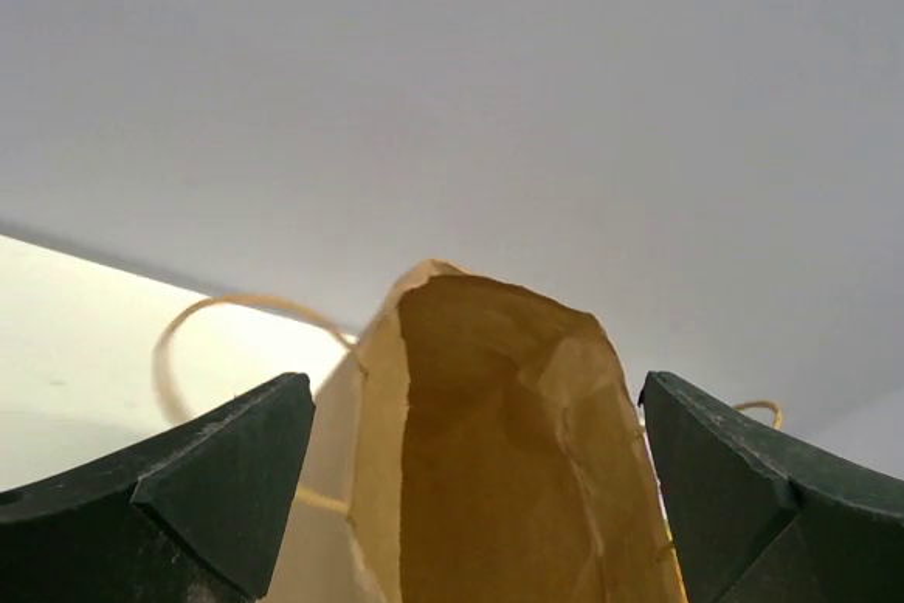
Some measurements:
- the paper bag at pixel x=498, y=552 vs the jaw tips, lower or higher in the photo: Lower.
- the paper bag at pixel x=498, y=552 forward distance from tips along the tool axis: 5.6 centimetres.
